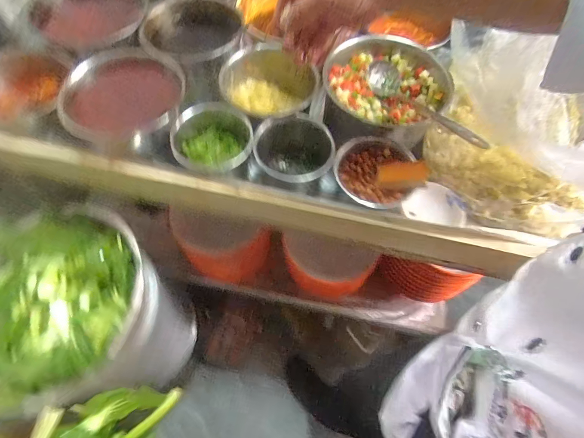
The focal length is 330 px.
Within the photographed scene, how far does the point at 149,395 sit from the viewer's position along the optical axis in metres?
0.354

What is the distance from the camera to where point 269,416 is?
3.672ft

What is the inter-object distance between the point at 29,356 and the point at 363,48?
2.302 feet

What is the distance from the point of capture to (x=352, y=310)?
85.1 cm

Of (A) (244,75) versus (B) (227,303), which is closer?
(A) (244,75)

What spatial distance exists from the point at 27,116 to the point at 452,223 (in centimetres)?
66.6

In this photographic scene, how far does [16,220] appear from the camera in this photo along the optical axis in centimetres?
62.1

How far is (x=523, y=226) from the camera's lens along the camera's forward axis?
0.468 metres

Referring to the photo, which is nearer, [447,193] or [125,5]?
[447,193]

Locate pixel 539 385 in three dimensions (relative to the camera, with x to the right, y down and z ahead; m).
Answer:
(0.165, 0.111, 0.219)

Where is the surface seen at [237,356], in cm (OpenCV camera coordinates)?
(-18.5, 46.7, 111.6)

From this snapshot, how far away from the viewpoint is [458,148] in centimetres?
50.7

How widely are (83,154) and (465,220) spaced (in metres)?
0.577

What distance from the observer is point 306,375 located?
3.686ft

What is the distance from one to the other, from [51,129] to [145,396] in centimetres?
42.0

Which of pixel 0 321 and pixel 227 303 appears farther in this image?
pixel 227 303

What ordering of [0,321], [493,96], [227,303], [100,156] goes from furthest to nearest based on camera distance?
[227,303] → [0,321] → [100,156] → [493,96]

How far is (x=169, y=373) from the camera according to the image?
95.5 cm

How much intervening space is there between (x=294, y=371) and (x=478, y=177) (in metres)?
0.906

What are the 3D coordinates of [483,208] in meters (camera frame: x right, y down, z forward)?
(0.289, -0.017, 0.494)

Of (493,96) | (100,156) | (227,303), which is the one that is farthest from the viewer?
(227,303)

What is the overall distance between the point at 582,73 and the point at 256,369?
1118 millimetres

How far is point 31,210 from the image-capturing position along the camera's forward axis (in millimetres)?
624
